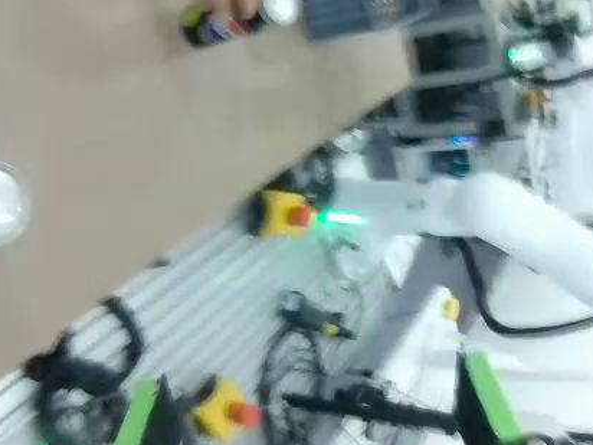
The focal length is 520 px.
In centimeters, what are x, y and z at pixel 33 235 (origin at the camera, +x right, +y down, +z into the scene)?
(-25.1, 1.2, 45.5)

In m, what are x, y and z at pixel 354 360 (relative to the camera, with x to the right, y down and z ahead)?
(0.137, 0.324, 1.186)

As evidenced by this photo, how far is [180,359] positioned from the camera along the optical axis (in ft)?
2.555

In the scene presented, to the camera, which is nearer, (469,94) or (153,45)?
(153,45)

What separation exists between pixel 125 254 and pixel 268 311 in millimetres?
443

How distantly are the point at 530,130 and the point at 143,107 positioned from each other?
92.58 inches

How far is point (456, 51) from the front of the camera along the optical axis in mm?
2799

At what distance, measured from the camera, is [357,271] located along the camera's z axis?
1.121 metres

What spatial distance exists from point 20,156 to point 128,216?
0.464 ft

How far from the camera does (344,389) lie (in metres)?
1.125

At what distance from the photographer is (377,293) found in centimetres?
127.3

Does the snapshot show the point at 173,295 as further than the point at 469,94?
No

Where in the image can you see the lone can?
(232, 26)

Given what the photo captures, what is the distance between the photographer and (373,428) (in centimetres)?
108.2

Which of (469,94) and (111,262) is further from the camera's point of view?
(469,94)

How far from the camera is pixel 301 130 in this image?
0.789 m

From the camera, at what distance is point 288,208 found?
892mm

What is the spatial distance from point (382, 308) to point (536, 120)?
71.47 inches
